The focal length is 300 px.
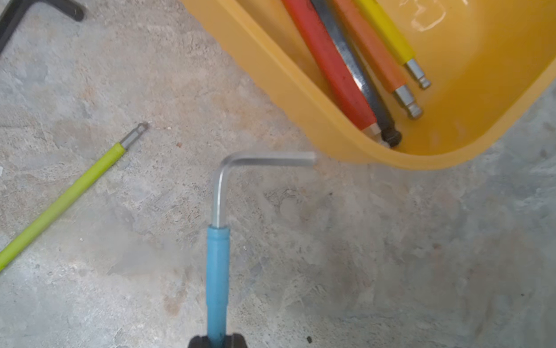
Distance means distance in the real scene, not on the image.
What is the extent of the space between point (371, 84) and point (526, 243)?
0.463 feet

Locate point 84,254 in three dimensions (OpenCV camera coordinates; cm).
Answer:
(-12.2, 4.7, 16.9)

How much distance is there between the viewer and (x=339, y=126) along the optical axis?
140mm

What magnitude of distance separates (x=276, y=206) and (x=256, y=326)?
0.07m

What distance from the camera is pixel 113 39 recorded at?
0.601ft

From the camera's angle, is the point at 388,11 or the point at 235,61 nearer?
the point at 235,61

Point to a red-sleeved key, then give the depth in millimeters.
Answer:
(300, 13), 197 millimeters

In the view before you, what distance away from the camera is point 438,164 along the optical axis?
0.483 ft

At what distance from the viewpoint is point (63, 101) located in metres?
0.17

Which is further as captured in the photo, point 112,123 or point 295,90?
point 112,123

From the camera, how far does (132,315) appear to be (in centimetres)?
17.3

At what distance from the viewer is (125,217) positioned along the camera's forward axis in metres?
0.18

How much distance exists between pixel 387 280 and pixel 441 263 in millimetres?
37

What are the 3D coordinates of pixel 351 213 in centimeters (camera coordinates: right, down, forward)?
(4.5, 2.4, 20.8)

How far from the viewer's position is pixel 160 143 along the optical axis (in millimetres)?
185

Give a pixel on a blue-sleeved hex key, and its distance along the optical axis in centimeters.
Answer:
[218, 263], 9.2 centimeters

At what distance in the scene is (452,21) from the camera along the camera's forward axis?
0.752ft

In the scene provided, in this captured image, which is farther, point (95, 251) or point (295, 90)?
point (95, 251)

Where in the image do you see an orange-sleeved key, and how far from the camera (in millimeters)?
[361, 28], 207 millimeters

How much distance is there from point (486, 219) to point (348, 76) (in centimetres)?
12.7
